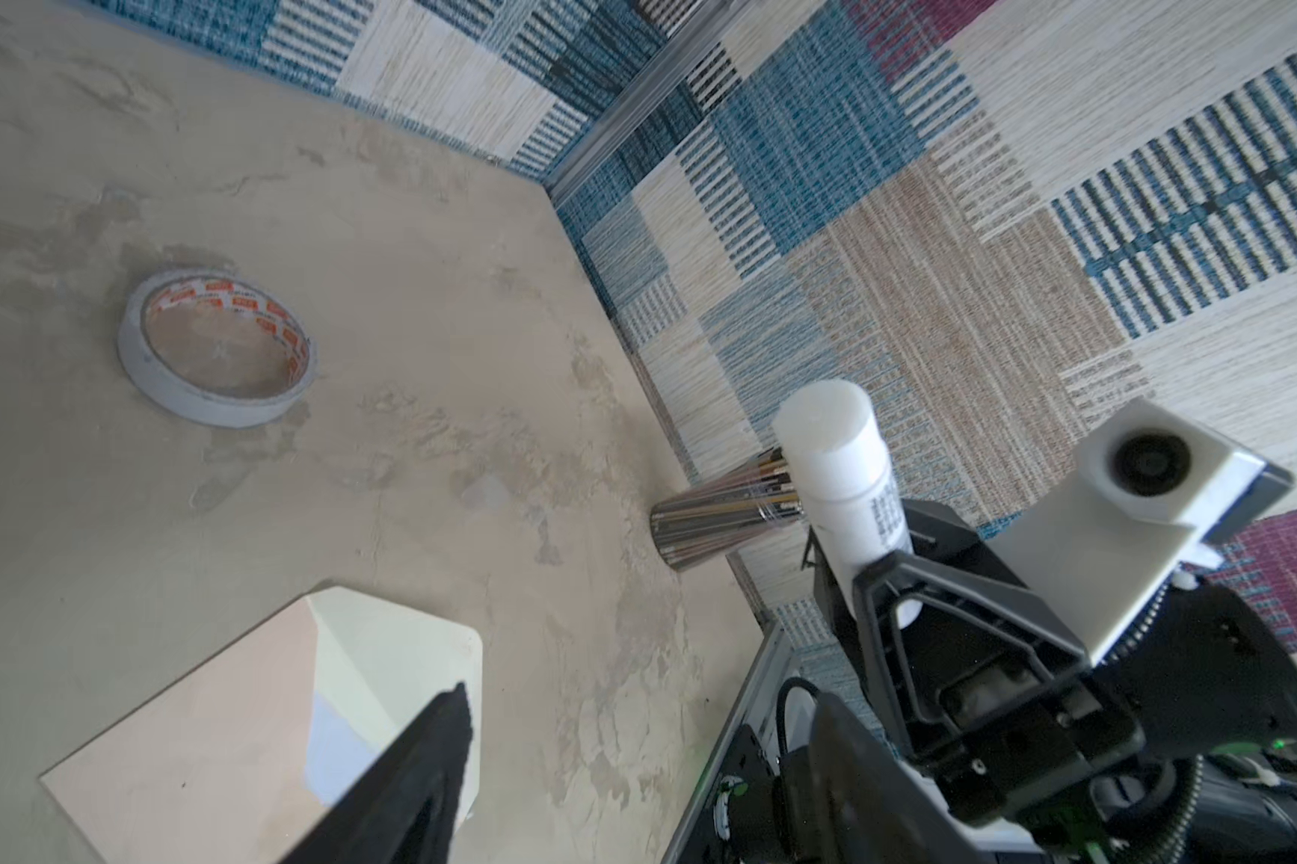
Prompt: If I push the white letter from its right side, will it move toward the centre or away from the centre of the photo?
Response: Away from the centre.

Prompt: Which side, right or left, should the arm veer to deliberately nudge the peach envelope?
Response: Left.

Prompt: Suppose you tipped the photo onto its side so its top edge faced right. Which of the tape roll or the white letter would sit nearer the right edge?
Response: The tape roll.

